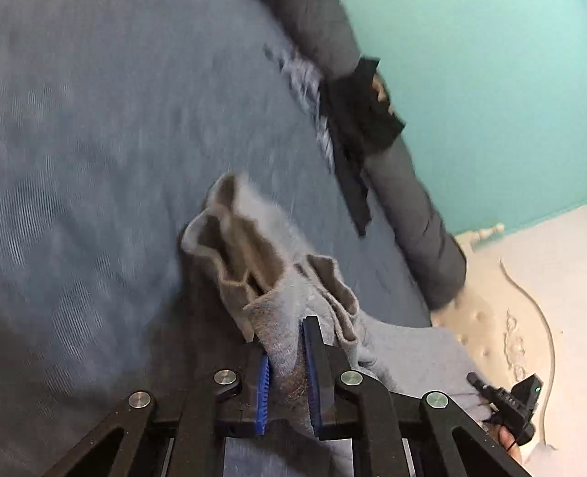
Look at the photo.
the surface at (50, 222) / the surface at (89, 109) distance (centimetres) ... 7.7
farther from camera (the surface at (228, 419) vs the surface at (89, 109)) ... surface at (89, 109)
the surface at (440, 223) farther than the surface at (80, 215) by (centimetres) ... 99.4
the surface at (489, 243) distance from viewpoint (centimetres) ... 133.1
